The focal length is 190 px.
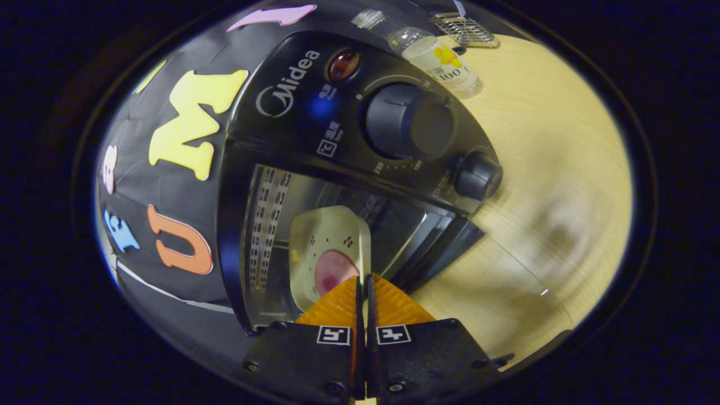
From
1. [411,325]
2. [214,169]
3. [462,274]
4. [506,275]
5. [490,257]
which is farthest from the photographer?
[214,169]

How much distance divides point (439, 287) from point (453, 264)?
0.038 meters

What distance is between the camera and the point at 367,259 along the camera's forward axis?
0.133 metres

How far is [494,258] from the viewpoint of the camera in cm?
13.3

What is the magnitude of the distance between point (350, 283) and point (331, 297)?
0.081 feet

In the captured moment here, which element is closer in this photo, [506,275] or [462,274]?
[506,275]

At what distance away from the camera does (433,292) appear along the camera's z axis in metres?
0.187

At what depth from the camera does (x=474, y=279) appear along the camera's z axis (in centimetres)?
14.6

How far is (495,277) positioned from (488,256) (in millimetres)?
27

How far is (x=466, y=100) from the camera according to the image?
0.170 m

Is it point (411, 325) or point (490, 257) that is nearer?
point (411, 325)

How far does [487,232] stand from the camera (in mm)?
145

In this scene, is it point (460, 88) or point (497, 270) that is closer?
point (497, 270)

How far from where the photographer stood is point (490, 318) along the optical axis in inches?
4.51

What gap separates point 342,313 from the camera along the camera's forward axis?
0.084m

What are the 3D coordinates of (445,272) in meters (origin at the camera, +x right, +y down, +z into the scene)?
(0.097, 0.085, 0.179)

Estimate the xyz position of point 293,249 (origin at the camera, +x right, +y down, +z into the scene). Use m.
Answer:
(-0.092, 0.065, 0.225)

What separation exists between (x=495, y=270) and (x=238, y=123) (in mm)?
216

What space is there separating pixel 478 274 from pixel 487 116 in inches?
7.95

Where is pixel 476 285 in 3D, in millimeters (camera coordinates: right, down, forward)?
(120, 93, 143)

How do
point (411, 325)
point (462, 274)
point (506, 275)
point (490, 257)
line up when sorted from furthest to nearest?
1. point (462, 274)
2. point (490, 257)
3. point (506, 275)
4. point (411, 325)

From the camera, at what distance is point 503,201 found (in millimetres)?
133

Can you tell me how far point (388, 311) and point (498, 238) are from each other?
12.9 centimetres
